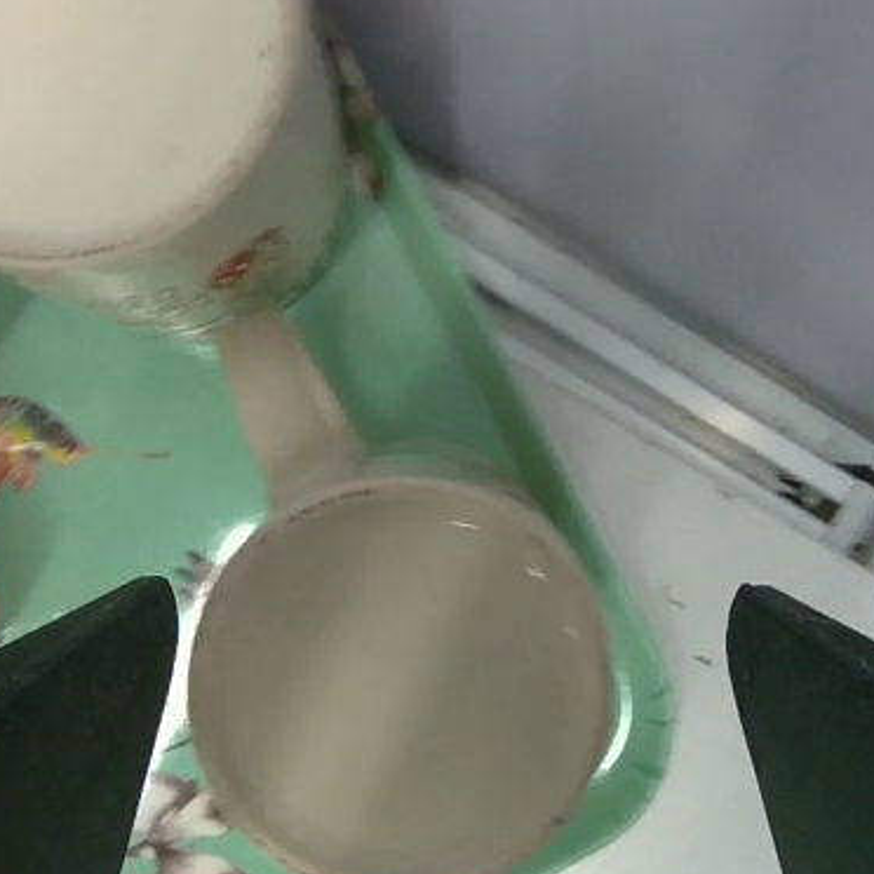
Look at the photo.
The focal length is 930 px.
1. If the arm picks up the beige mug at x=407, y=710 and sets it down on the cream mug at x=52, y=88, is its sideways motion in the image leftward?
yes
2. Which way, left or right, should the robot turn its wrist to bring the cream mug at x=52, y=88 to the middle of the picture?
left
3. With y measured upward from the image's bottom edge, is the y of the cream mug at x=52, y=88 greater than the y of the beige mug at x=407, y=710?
yes
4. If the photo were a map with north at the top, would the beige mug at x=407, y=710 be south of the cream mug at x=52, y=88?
yes
